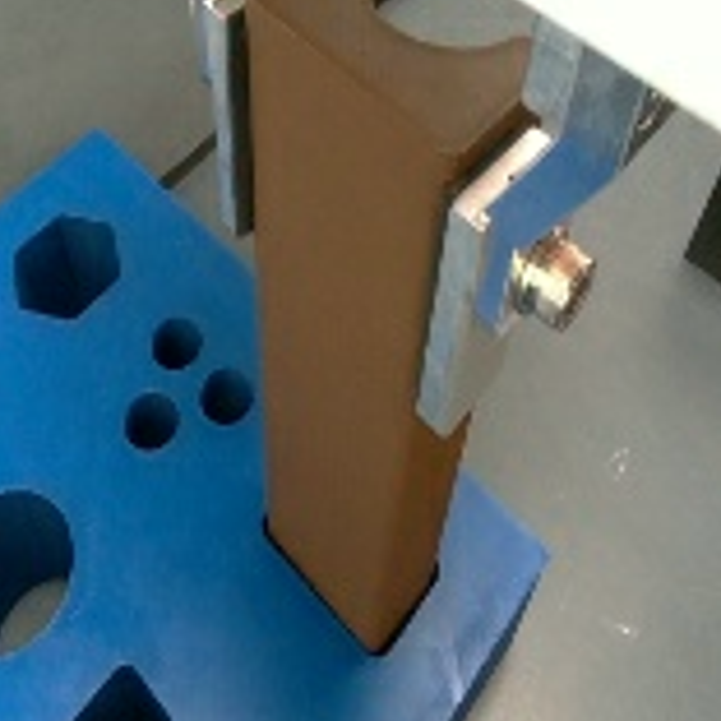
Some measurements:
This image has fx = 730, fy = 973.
(1) Find the distance between the surface at (85, 390) and the camera. Reply in plain English.
Solution: 24.7 cm, roughly.
(2) Find the distance between the arch located at (353, 321) and the camera. Reply in plain English.
Solution: 14.5 cm, roughly.
(3) Find the distance between the blue board located at (6, 598) and the camera. Reply in plain English.
Solution: 25.5 cm, roughly.
(4) Find the distance between the surface at (348, 446) and the camera. Reply in plain English.
Solution: 16.7 cm, roughly.
(5) Find the distance between the surface at (284, 561) and the camera. Reply in plain English.
Solution: 22.1 cm, roughly.
(6) Find the distance between the surface at (464, 686) and the camera. Reply in plain English.
Solution: 20.7 cm, roughly.
(7) Depth reading at the surface at (219, 598)? Reply in plain English.
Solution: 21.4 cm, roughly.
